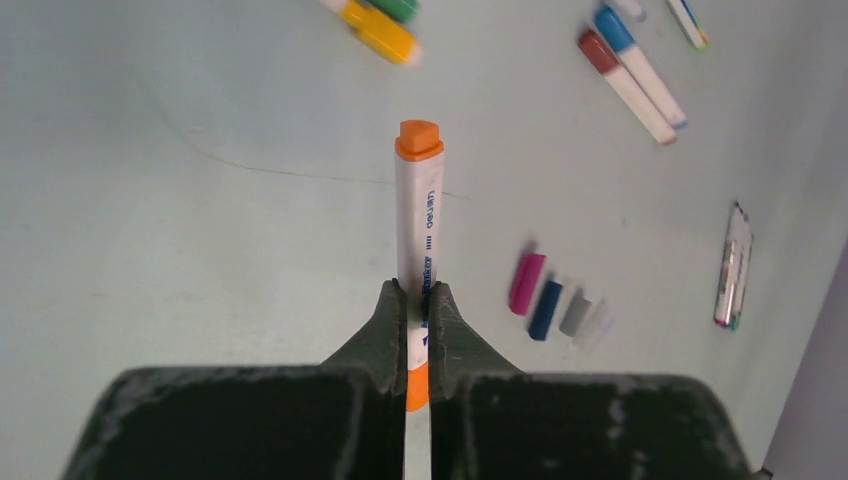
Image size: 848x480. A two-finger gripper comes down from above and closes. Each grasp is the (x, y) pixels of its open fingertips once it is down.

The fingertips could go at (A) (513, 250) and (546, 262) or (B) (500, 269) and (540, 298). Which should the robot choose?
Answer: A

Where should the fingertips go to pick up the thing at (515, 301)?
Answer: [[505, 325], [539, 238]]

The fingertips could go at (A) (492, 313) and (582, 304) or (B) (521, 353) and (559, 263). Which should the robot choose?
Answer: B

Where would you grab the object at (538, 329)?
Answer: [[522, 352], [560, 265]]

